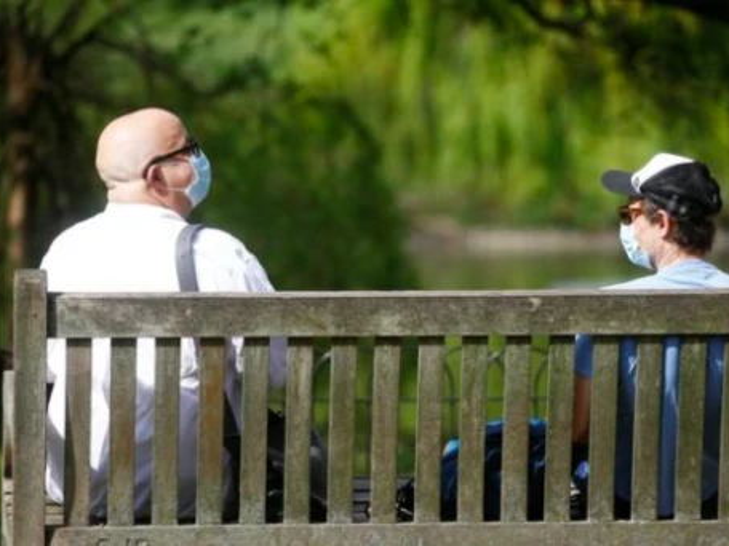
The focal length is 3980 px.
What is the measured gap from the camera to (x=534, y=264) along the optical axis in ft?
161

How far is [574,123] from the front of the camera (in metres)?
32.1

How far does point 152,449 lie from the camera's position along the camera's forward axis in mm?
7622

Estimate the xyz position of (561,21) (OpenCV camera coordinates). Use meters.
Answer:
(1.21, -1.55, 24.46)

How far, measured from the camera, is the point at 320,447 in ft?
26.6

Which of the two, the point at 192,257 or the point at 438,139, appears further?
the point at 438,139

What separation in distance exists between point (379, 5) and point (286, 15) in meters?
5.20

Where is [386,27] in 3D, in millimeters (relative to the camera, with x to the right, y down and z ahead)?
(169, -1919, 31141)

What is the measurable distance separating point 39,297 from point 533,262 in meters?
42.5

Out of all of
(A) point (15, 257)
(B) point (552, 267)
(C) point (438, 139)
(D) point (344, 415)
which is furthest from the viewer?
(B) point (552, 267)

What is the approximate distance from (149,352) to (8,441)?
78 cm

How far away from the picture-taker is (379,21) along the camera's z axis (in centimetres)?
3167

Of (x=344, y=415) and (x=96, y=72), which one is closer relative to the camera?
(x=344, y=415)

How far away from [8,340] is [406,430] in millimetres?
2542

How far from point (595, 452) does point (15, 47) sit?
49.2 feet

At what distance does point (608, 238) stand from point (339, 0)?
27.2 metres

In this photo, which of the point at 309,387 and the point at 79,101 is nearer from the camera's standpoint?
the point at 309,387

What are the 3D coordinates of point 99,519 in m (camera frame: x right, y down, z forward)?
(-0.51, 0.48, 7.67)

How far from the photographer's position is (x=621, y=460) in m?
8.01

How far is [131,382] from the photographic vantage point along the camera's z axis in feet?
24.6

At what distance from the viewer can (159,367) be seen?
7.48 meters

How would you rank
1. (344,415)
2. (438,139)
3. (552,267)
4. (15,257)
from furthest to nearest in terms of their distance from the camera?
(552,267) > (438,139) > (15,257) > (344,415)

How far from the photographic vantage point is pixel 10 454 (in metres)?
8.69
